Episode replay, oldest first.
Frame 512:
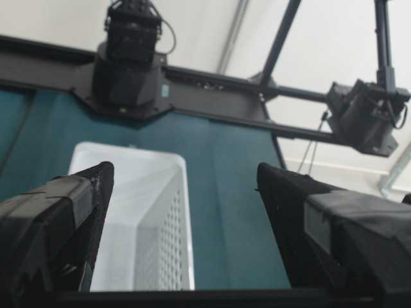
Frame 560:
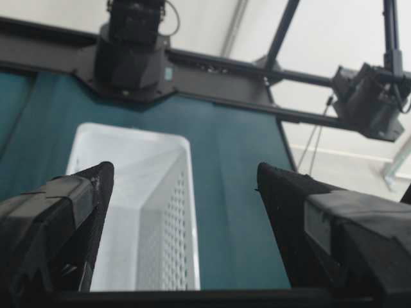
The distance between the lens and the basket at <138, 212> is 23.0 inches.
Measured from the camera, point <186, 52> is 37.1 inches away.
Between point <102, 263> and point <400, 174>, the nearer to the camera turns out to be point <102, 263>.
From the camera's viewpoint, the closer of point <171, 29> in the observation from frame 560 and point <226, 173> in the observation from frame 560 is point <226, 173> in the observation from frame 560.
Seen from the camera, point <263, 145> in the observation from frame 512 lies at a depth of 33.0 inches.
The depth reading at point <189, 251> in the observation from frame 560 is 16.4 inches.
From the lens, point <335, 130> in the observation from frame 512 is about 35.7 inches away.
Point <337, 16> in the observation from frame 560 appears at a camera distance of 58.2 inches.
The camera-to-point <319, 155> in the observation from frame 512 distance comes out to 75.9 inches.
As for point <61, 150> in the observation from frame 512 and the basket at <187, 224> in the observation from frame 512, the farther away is point <61, 150> in the observation from frame 512.
